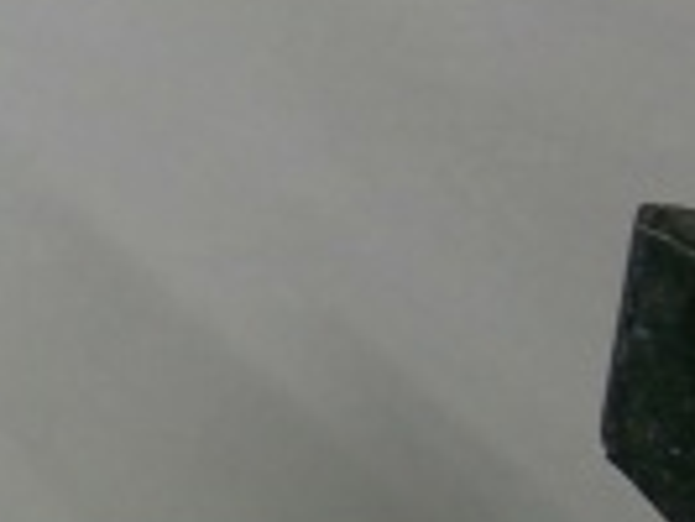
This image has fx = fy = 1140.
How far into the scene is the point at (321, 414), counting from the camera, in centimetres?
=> 13.6 centimetres
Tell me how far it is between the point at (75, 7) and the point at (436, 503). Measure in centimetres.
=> 8.3 centimetres
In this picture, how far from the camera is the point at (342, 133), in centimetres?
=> 15.2 centimetres
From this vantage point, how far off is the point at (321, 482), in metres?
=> 0.133 metres
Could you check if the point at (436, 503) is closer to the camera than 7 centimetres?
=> no
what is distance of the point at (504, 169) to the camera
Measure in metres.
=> 0.151 metres
